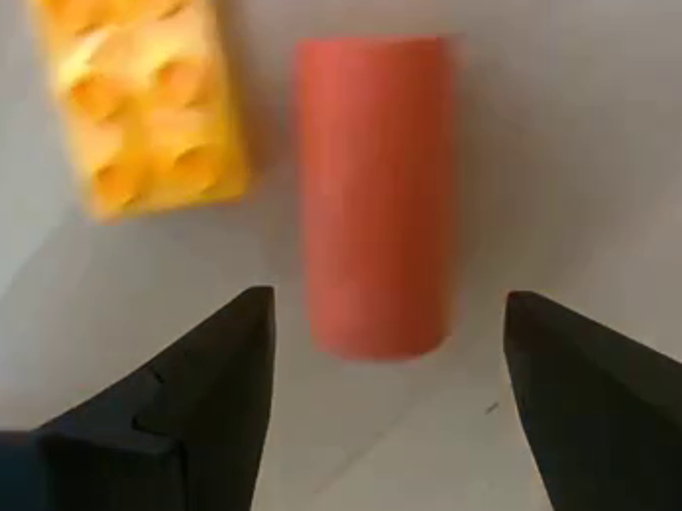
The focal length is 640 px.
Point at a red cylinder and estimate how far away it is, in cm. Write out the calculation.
Pixel: (374, 195)
Edge pixels: (374, 36), (381, 358)
Span in the image = sqrt((381 - 374)**2 + (358 - 36)**2) = 322 px
Real span ~ 6.0 cm
Distance from the camera = focal length * real span / span in the image = 640 * 6.0 / 322 = 11.9 cm
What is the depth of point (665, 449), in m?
0.062
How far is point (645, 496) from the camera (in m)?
0.066
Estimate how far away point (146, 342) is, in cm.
15.9
